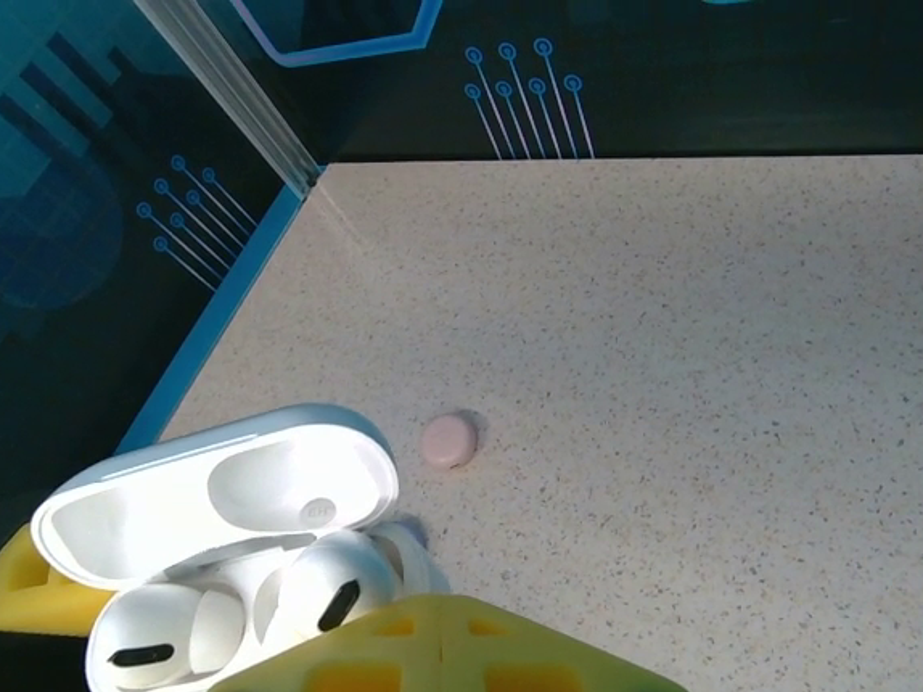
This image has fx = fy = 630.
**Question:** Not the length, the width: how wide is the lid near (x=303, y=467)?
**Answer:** approx. 0.7 in

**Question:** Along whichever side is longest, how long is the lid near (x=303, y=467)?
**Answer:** approx. 2.2 in

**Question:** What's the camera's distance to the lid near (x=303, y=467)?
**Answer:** approx. 3.7 in

